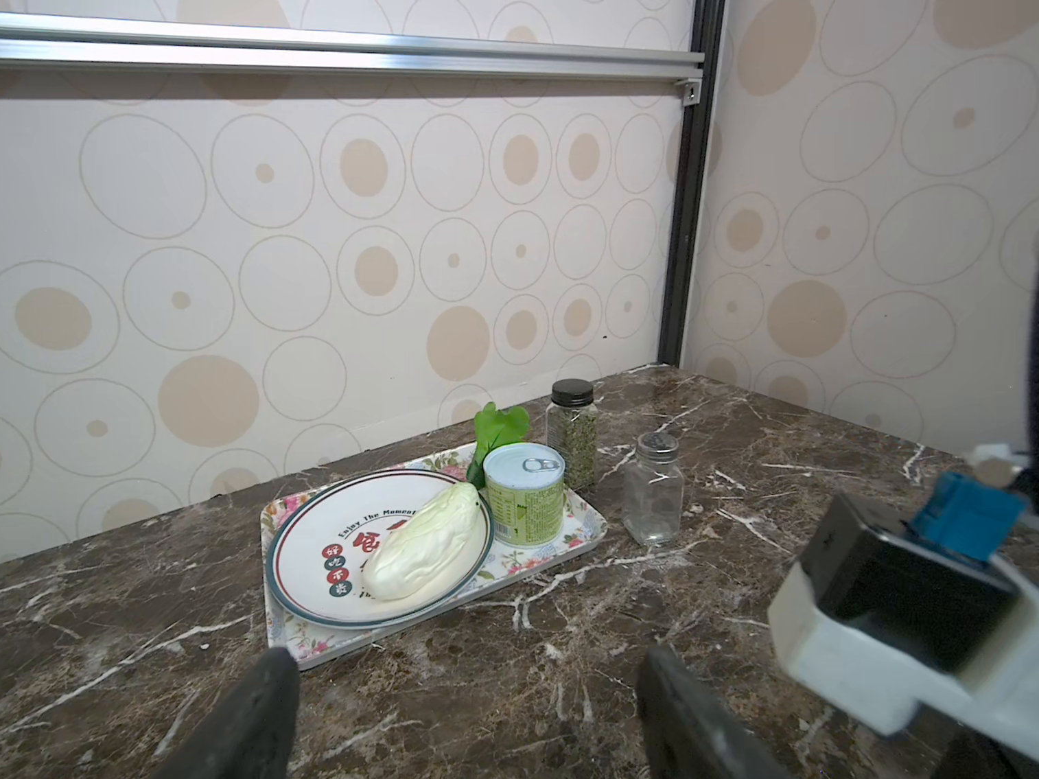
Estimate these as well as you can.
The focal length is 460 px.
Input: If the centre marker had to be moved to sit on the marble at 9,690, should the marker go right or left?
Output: left
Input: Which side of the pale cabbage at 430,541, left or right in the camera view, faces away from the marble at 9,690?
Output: right
